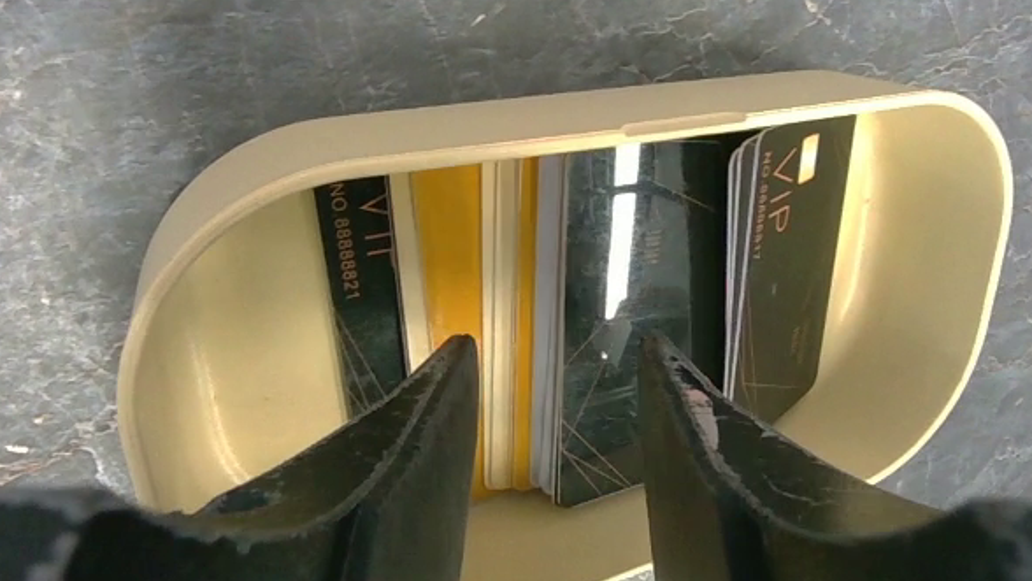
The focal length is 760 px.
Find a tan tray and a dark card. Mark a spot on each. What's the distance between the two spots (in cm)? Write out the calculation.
Tan tray: pixel (229, 339), depth: about 15.2 cm
Dark card: pixel (353, 211), depth: about 14.8 cm
Gap in the image plane: about 3.6 cm
Depth gap = 15.2 - 14.8 = 0.4 cm
Total distance = sqrt(gap in the image plane^2 + depth gap^2) = sqrt(3.6^2 + 0.4^2) = 3.6 cm
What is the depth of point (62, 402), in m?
0.14
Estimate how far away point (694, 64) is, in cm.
17.9
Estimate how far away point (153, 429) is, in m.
0.12
